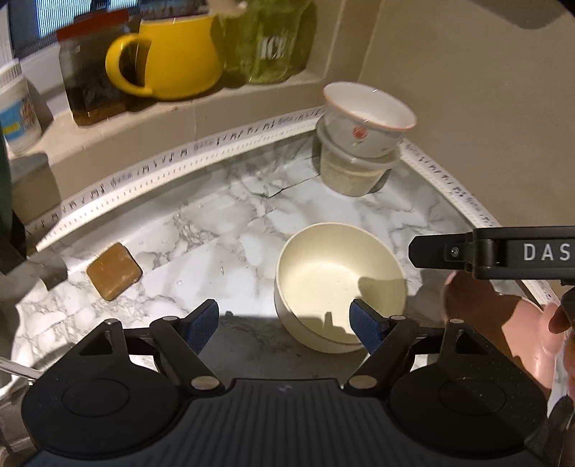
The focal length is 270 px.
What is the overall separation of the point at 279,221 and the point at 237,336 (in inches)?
5.50

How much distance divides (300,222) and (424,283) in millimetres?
165

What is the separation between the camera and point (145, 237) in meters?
0.266

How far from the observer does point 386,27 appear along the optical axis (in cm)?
25.9

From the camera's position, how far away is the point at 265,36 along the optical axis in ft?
0.705

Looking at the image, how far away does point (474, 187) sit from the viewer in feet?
0.930

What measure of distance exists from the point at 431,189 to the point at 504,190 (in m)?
0.106

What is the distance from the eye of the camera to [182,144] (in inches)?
9.82

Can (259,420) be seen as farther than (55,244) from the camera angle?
No

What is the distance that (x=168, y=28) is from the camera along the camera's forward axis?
0.514ft

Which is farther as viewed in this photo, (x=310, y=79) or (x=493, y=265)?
(x=310, y=79)

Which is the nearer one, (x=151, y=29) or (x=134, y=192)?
(x=151, y=29)

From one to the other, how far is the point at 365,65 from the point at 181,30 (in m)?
0.268

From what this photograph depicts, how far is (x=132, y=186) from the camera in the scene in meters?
0.232

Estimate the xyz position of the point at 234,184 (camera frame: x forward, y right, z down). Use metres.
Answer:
(0.326, -0.062, -0.066)

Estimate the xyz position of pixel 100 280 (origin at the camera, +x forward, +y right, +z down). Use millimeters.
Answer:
(217, -179, 41)

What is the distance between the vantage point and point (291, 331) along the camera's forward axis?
219 mm
